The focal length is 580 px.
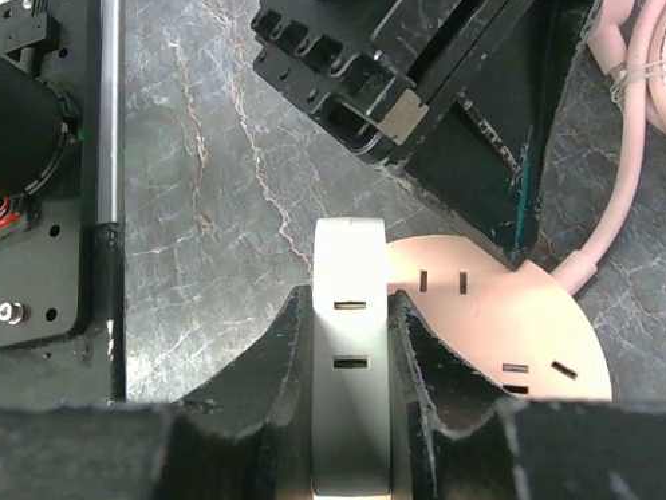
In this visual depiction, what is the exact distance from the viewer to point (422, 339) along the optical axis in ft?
0.35

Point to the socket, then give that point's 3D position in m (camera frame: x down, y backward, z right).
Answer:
[492,313], at (0.019, -0.178, 0.049)

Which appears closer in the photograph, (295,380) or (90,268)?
(295,380)

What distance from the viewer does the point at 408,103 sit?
10.7cm

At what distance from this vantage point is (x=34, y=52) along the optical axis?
309 millimetres

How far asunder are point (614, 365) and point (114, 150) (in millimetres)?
243

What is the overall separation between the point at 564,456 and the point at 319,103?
0.10 m

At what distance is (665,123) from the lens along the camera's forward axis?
0.20m

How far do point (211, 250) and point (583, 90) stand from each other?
0.17 meters

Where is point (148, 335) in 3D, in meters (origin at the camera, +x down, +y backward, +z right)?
(0.037, -0.257, -0.080)

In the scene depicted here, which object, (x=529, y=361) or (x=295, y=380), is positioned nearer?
(x=295, y=380)

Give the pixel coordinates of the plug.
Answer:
(349,380)

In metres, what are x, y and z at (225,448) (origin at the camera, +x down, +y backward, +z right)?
(0.015, -0.044, -0.008)

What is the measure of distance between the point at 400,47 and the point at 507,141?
56 millimetres

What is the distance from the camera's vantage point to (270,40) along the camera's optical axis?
15.5cm

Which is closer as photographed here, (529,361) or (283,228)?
(529,361)

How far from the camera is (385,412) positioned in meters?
0.12

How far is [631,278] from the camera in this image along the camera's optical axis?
197mm

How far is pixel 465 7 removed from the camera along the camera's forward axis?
11.2 centimetres
